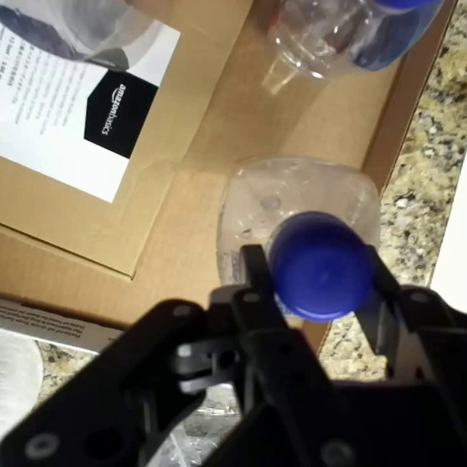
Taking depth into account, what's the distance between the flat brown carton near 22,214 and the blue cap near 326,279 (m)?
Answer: around 0.282m
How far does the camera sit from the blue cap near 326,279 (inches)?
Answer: around 5.8in
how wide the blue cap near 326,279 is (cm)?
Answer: around 3.3cm
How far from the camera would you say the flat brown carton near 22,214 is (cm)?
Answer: around 35.8cm
